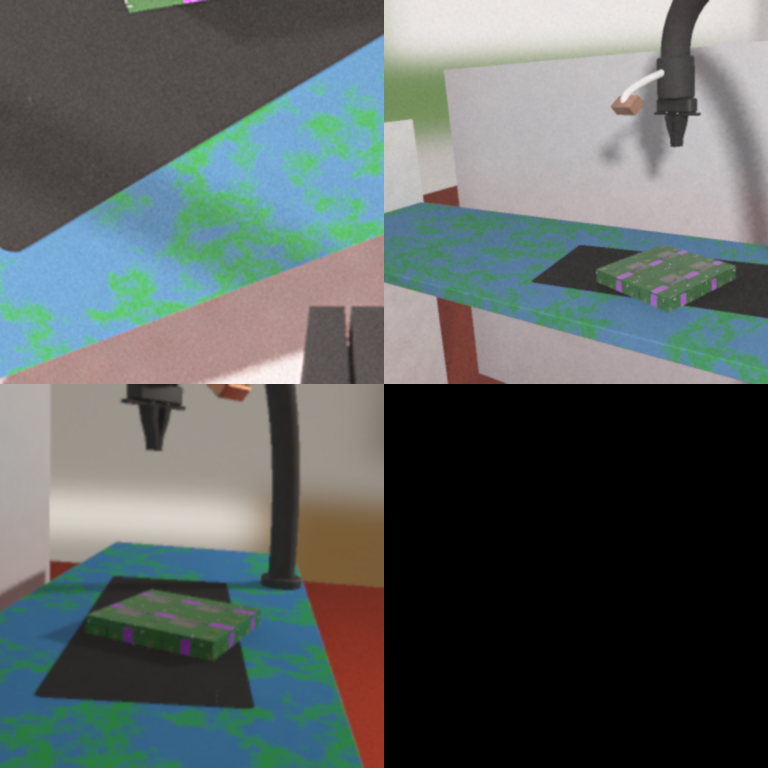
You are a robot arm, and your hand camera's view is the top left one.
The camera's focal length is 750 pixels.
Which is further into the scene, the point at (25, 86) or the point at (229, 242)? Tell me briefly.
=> Looks like the point at (229, 242).
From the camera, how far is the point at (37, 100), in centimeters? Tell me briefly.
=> The depth is 45.6 cm.
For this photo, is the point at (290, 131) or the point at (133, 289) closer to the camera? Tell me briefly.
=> I'd say the point at (290, 131).
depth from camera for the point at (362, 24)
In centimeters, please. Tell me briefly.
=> The camera is 39.3 cm from the point at (362, 24).
